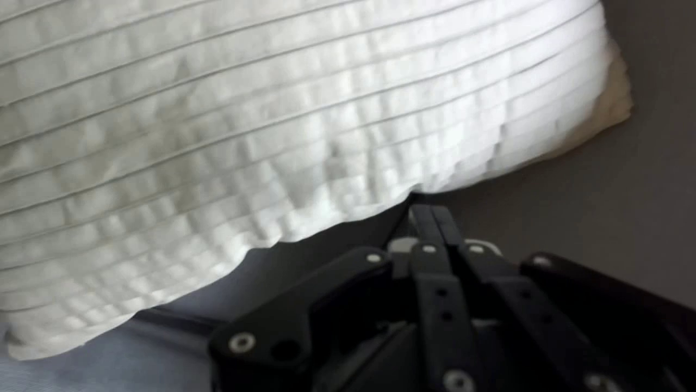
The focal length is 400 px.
So how far away from us is pixel x=260, y=133 in this picture in centimeters? No need to be exact. Leave out the unit.
Answer:
18
So how far away from us is the white pillow seen at x=261, y=130 in this picture in centimeters? No need to be exact. Leave out the unit.
Answer:
18
So how far away from us is pixel x=219, y=183 in this picture in centimeters? No need to be exact. Leave out the unit.
Answer:
19
So how far away from us is pixel x=303, y=284 in this picture in centimeters? No need to be exact. Leave out the unit.
Answer:
11
